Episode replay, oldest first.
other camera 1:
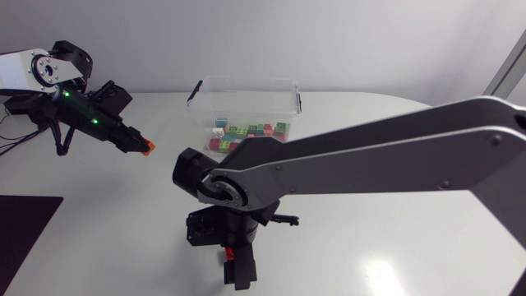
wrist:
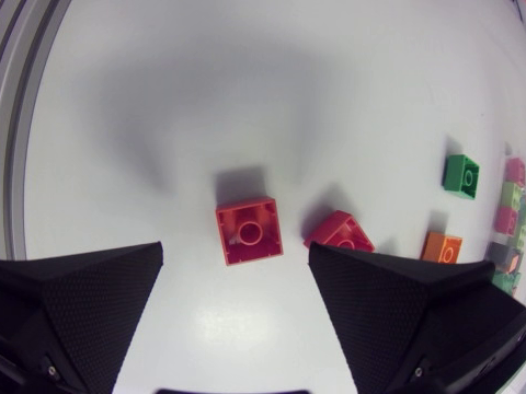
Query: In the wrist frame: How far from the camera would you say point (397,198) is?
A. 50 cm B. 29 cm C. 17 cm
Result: C. 17 cm
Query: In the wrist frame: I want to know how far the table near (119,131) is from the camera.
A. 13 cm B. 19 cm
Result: A. 13 cm
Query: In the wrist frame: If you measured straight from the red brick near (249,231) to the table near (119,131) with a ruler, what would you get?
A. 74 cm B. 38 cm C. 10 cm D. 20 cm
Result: C. 10 cm
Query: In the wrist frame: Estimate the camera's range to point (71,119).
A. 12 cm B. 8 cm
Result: A. 12 cm
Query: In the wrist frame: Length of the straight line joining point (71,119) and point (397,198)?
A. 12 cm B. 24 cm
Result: B. 24 cm
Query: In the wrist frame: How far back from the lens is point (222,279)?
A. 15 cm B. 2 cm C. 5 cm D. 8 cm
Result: A. 15 cm
